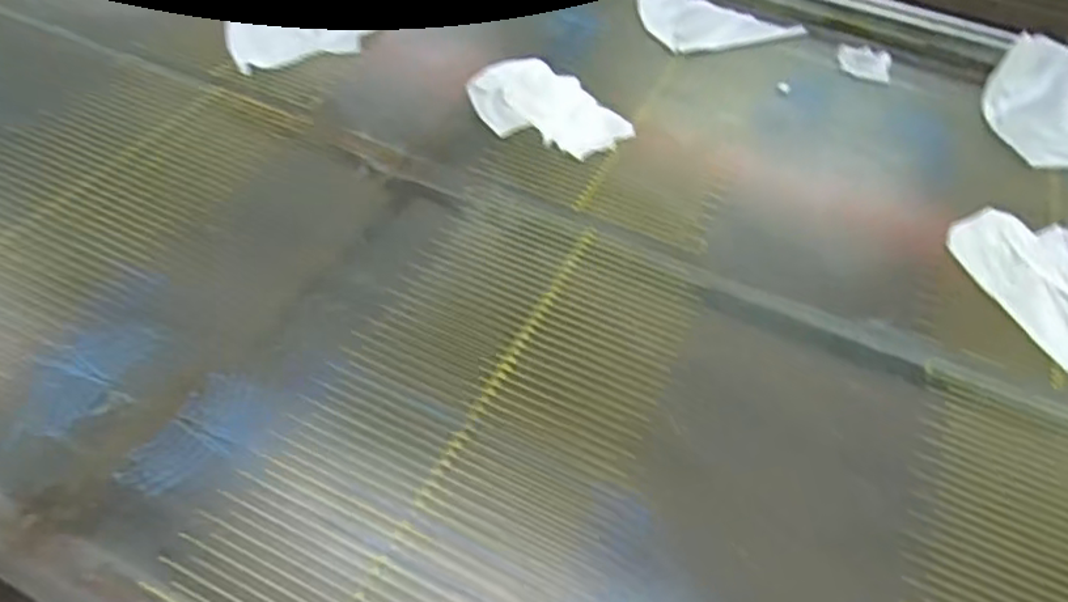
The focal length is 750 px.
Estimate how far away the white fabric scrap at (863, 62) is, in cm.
104.5
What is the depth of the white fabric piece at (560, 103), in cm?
91.9
